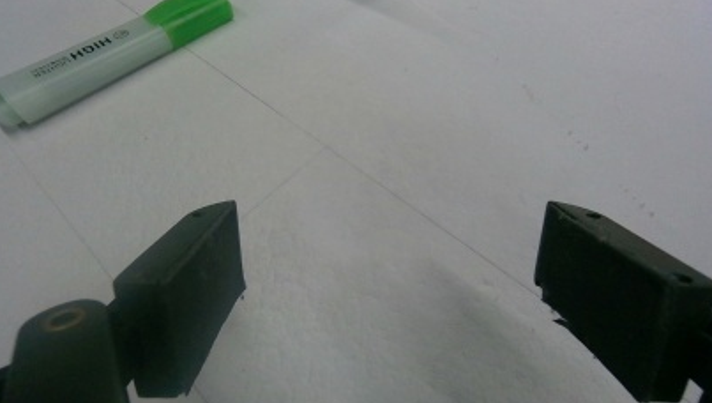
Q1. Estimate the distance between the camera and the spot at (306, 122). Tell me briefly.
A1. The spot at (306, 122) is at a depth of 17.2 cm.

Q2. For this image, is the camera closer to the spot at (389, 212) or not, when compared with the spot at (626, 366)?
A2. no

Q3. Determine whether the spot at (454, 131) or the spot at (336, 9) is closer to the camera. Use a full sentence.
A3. From the camera's viewpoint, the closer of the spot at (454, 131) and the spot at (336, 9) is the spot at (454, 131).

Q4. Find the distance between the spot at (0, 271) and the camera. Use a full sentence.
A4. The camera is separated from the spot at (0, 271) by 13.7 cm.

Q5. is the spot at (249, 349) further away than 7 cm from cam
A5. yes

